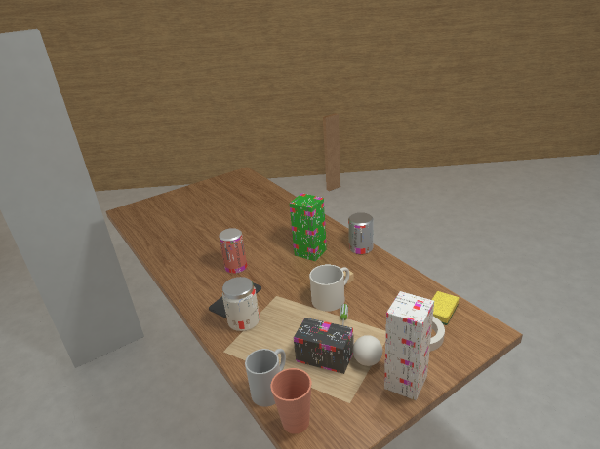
The distance from the camera to the ball at pixel (367, 351) is 99.7 centimetres.
The distance from the camera to the jar at pixel (240, 304) is 111.6 centimetres.
The distance from the camera to point (479, 285) is 243.8 centimetres.
